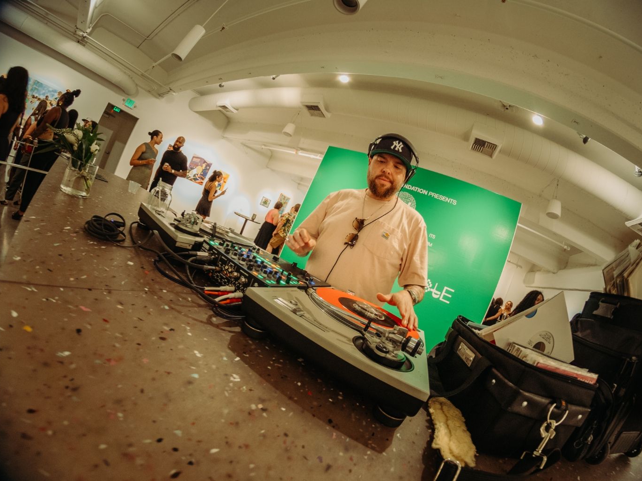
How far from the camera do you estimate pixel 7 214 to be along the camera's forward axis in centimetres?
284

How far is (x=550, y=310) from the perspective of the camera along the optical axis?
2.48 ft

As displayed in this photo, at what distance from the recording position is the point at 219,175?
483 cm

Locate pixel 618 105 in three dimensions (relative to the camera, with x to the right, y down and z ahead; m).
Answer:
(2.57, -1.16, 1.97)

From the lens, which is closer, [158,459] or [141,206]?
[158,459]

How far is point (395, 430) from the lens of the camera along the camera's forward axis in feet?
1.50

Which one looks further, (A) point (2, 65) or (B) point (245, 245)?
(A) point (2, 65)

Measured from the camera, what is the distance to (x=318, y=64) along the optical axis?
291 centimetres

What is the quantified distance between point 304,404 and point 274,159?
9729 millimetres

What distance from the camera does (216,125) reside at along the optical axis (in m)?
8.22

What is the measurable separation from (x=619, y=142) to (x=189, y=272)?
3.44 m

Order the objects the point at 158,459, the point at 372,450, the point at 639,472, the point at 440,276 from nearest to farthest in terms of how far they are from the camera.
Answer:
the point at 158,459 → the point at 372,450 → the point at 639,472 → the point at 440,276

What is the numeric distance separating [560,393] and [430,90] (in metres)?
3.82

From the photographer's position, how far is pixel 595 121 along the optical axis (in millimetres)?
1959

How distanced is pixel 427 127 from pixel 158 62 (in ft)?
18.5

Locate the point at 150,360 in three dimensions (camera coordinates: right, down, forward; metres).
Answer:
(-0.23, 0.17, 0.37)

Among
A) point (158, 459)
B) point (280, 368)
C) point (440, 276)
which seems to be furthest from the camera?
point (440, 276)

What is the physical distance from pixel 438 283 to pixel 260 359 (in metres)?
3.52

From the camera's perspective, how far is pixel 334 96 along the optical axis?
13.6 feet

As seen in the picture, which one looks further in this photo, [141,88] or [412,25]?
[141,88]

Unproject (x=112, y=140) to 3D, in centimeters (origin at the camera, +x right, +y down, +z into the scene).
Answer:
(-564, -272, 737)

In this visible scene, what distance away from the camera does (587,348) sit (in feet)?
2.88

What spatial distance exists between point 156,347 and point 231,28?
5.29m
